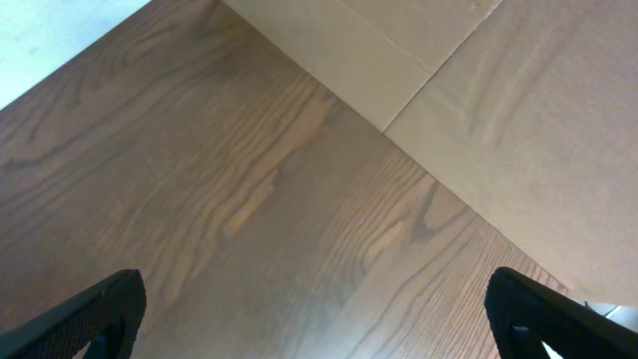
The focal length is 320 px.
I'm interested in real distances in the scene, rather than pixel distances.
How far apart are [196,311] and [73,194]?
230 millimetres

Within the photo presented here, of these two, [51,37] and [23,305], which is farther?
[51,37]

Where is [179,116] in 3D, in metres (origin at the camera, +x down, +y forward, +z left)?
(-0.092, 0.480, 0.203)

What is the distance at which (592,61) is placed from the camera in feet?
0.77

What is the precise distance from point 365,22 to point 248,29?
0.25 metres

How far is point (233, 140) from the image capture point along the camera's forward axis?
482 mm

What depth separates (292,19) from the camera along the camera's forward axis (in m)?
0.45

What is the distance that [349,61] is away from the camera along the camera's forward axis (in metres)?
0.43

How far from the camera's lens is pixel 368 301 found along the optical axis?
1.485 ft

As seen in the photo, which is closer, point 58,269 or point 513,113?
point 513,113

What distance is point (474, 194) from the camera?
0.47 meters

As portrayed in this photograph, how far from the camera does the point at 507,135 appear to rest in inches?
13.48

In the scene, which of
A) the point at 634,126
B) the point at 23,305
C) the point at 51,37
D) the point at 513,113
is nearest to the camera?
the point at 634,126

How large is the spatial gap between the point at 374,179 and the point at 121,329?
438 millimetres

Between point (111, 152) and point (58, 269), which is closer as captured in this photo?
point (58, 269)

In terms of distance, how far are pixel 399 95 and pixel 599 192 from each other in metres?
0.23

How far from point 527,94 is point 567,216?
179 mm

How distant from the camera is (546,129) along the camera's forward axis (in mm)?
304

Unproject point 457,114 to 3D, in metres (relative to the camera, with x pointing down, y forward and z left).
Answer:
(-0.073, 0.370, -0.162)

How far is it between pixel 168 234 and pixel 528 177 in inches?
17.91

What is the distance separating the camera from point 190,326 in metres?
0.41

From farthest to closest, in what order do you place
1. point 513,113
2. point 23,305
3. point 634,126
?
1. point 23,305
2. point 513,113
3. point 634,126

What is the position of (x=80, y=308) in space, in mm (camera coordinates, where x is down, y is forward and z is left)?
(28, 68, 50)
